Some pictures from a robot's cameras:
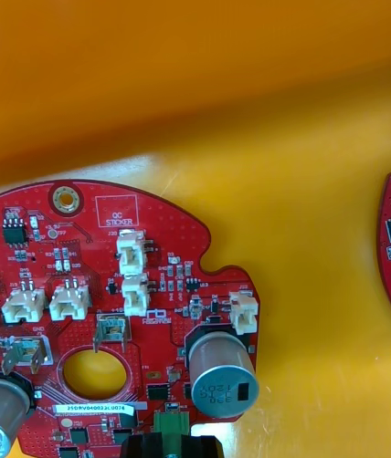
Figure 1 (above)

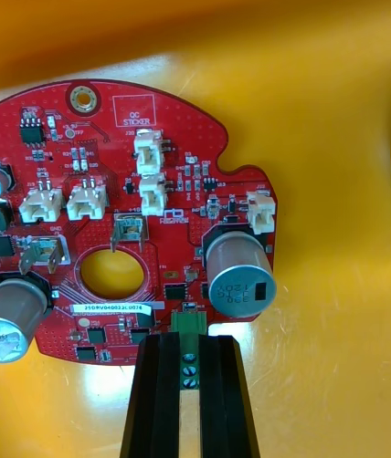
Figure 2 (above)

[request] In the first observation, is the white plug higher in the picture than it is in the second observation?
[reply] No.
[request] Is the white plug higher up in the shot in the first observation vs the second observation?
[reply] No.
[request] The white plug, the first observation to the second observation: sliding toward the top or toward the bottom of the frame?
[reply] Toward the top.
